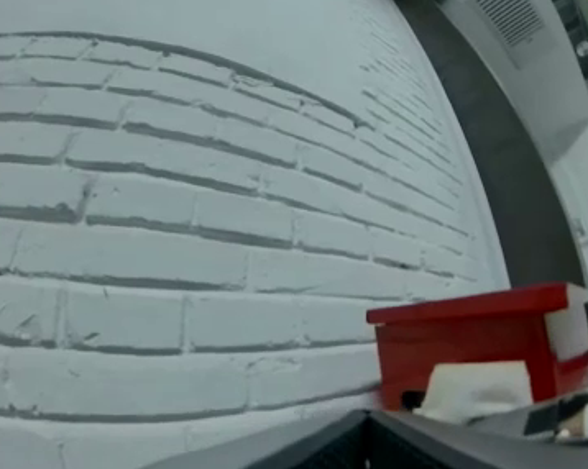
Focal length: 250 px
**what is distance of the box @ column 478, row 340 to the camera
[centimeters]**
Looks like 15.1 centimeters.

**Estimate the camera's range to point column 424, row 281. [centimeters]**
It's 41.8 centimeters away.

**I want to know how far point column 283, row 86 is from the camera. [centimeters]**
Its depth is about 44.9 centimeters.

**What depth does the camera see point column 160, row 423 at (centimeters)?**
Maybe 18.8 centimeters.

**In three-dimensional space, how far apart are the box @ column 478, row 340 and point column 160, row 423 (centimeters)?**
30.3 centimeters or so.

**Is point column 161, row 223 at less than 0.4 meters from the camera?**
Yes

